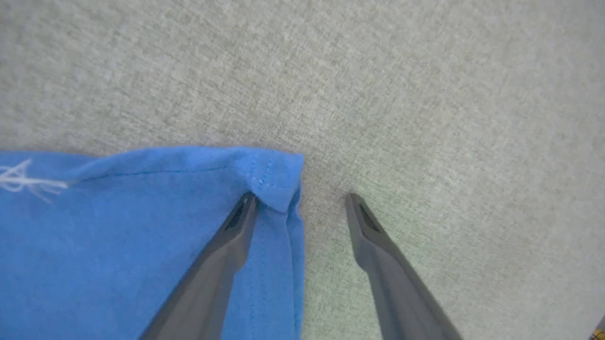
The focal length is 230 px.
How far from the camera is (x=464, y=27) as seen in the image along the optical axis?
9.5 cm

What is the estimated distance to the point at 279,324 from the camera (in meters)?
0.10

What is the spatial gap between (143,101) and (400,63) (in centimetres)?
9.4

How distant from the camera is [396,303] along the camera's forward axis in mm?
62

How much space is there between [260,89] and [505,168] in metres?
0.12

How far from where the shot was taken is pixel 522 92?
10.8 centimetres

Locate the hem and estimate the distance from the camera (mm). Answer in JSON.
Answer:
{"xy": [279, 174], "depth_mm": 87}

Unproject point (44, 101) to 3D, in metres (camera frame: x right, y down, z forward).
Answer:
(-0.081, -0.021, 0.069)

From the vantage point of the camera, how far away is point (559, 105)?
4.56 inches

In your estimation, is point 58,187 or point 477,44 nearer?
point 58,187

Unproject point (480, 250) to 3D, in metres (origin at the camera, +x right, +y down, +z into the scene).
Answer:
(0.096, 0.043, 0.122)

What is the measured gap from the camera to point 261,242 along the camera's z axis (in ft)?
0.30

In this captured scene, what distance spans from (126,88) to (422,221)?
0.422 feet

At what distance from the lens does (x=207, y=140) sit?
0.08 metres

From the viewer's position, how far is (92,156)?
0.246ft

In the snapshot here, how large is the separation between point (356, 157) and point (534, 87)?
0.332 feet

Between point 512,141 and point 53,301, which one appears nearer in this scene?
point 53,301
